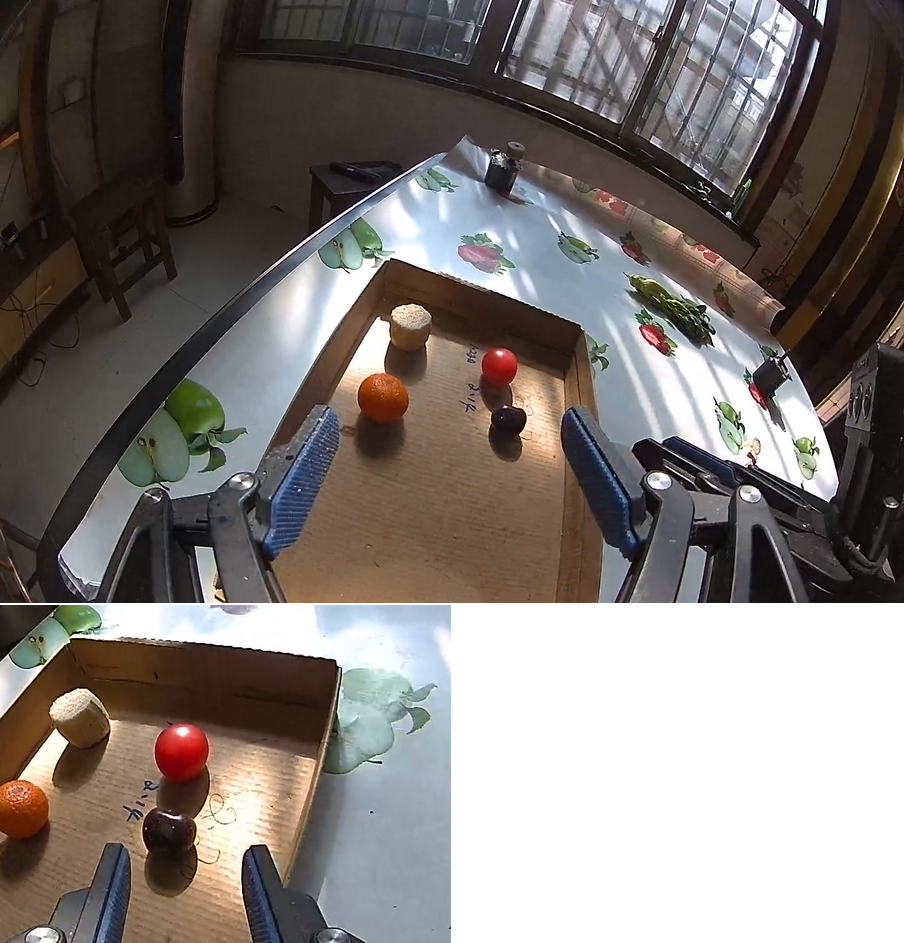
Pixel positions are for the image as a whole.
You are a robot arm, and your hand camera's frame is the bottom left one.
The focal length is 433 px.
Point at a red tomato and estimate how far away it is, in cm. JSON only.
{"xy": [182, 752], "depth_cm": 22.7}
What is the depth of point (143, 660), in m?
0.292
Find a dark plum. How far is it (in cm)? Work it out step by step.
Location: (169, 830)
Edge pixels: (142, 827), (194, 840)
Span in the image = √((194 - 142)² + (840 - 827)²) = 54 px
Actual span ≈ 2.6 cm
Depth = focal length × actual span / span in the image = 433 × 2.6 / 54 = 20.8 cm
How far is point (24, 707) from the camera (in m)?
0.289
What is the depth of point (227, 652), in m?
0.256
